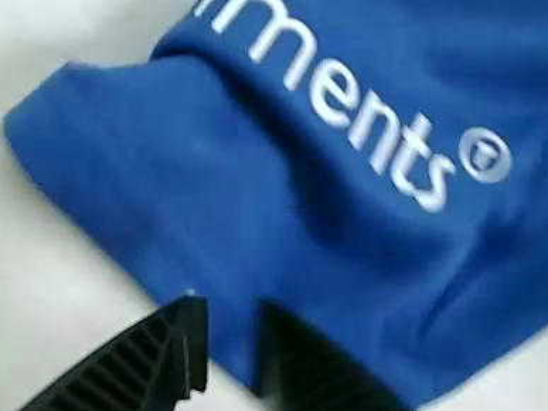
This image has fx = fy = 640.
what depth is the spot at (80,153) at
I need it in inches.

6.3 inches

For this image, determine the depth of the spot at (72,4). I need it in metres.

0.152 metres

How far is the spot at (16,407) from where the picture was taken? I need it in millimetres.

199 millimetres

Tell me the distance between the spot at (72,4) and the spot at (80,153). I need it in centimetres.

3.5 centimetres

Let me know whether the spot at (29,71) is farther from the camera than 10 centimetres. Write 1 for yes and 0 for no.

1

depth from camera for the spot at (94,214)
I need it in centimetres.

16.5 centimetres

